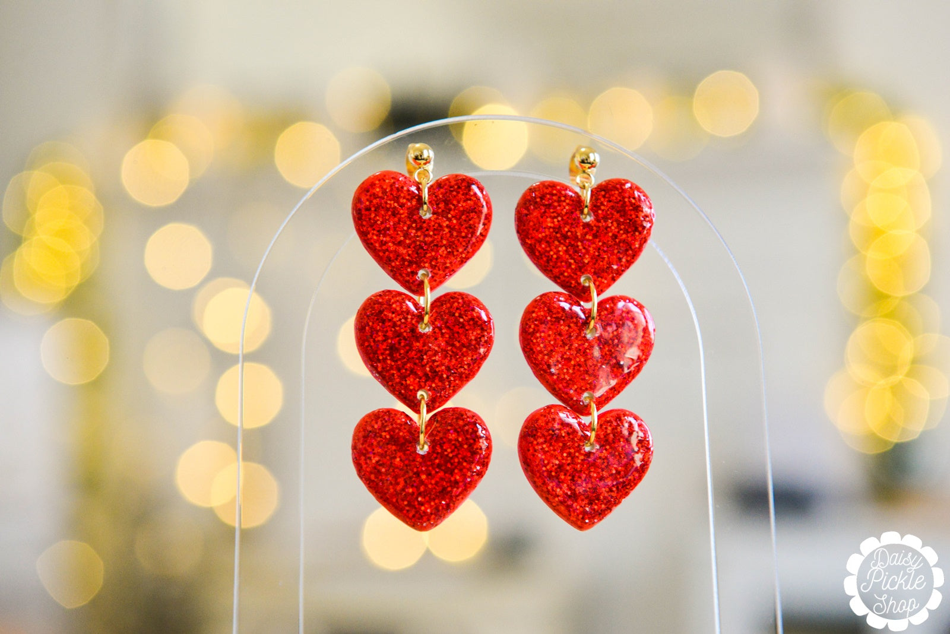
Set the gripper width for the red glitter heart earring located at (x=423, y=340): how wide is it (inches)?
0.8 inches.
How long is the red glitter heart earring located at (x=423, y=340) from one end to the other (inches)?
2.4 inches.
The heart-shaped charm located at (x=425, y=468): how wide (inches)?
0.8 inches.
